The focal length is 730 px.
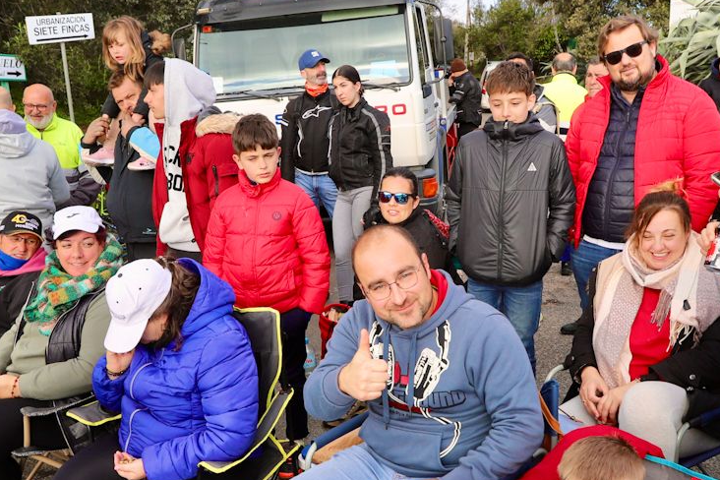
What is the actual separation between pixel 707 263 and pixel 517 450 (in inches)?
45.8

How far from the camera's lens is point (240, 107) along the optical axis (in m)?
6.93

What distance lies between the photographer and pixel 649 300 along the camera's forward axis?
115 inches

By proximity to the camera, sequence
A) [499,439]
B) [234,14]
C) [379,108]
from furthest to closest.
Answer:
[234,14], [379,108], [499,439]

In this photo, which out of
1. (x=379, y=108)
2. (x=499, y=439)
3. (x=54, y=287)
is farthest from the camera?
(x=379, y=108)

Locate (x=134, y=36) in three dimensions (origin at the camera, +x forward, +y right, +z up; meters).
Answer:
(5.15, -1.54, 1.37)

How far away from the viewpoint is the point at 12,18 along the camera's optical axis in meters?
14.2

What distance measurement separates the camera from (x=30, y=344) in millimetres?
3327

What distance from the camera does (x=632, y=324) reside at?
2.93 meters

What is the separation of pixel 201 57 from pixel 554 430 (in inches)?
222

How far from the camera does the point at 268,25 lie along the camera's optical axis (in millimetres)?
7129

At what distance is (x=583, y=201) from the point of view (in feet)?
13.3

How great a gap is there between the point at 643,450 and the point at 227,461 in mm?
1439

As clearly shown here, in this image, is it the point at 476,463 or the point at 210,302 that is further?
the point at 210,302

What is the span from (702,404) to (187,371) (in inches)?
76.6

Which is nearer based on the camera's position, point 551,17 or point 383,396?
point 383,396

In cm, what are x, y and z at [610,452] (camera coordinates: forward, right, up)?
(184, 65, -56)

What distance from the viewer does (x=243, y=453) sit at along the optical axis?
105 inches

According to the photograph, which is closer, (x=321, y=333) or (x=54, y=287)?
(x=54, y=287)

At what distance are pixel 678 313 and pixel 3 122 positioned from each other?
406 cm

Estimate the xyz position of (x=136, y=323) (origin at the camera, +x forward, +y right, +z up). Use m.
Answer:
(2.64, -0.81, -0.31)

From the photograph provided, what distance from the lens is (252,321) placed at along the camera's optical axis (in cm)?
300

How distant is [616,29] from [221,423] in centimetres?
270
